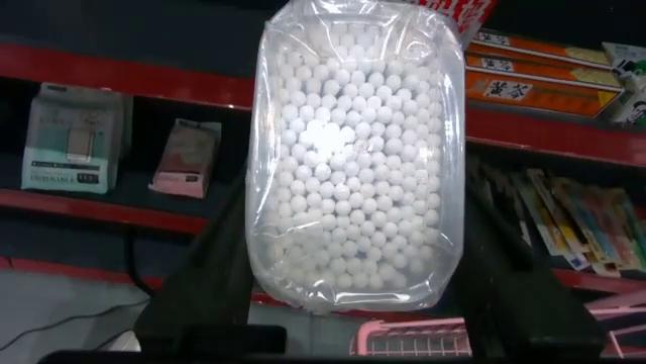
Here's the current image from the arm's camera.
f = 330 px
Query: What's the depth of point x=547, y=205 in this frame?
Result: 794 millimeters
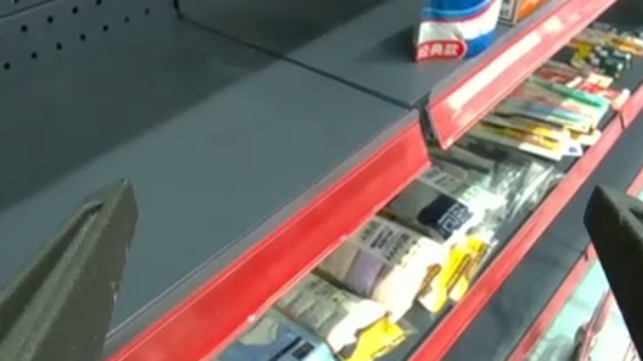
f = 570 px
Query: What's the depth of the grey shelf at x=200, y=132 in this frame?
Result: 445 millimeters
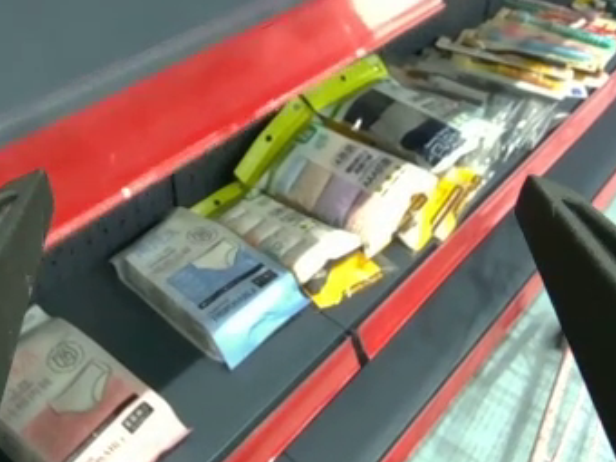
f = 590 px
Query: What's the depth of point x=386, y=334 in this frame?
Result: 709 millimeters
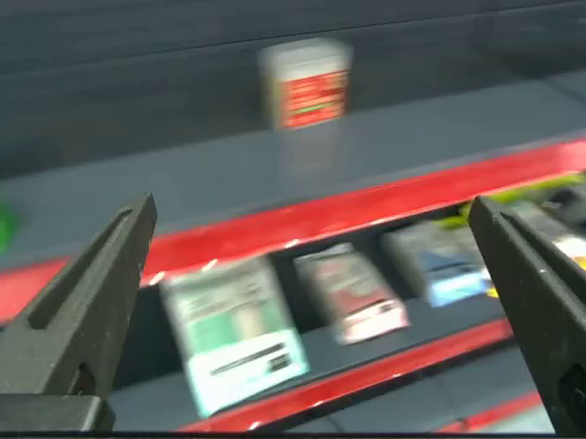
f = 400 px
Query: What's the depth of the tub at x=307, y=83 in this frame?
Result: 465 millimeters
